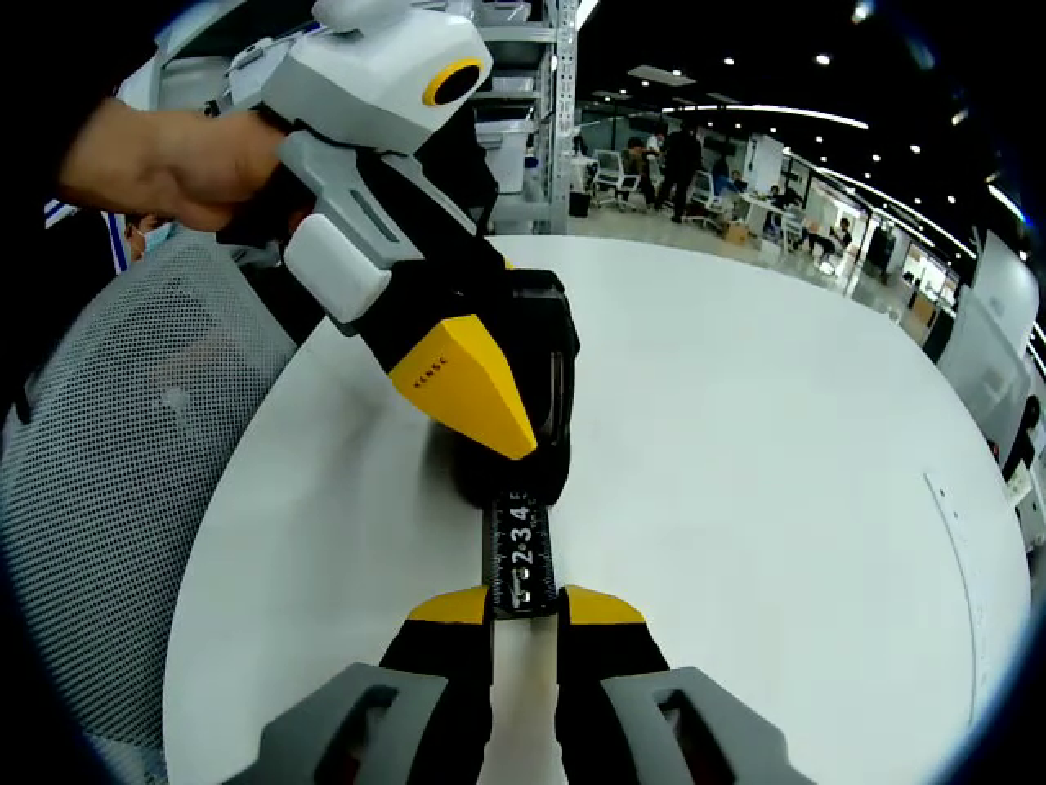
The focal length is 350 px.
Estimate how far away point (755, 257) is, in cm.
292.9
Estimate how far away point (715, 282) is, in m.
0.369
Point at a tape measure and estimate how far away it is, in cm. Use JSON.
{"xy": [520, 547], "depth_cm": 12.3}
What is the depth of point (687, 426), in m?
0.193
